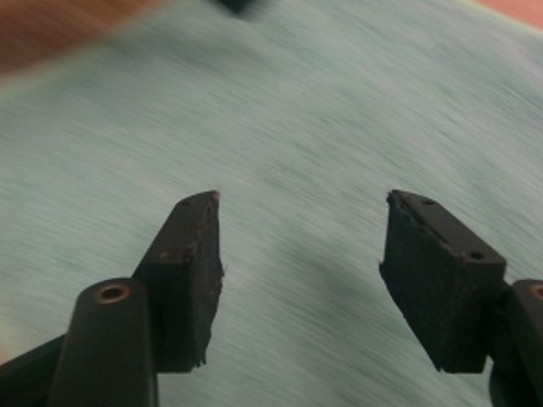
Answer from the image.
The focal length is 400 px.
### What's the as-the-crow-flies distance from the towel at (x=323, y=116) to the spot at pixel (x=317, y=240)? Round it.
6 cm.

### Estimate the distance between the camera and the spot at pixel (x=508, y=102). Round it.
17 cm.

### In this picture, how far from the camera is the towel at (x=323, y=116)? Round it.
17 cm.

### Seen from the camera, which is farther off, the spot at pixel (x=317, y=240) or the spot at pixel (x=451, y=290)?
The spot at pixel (x=317, y=240).

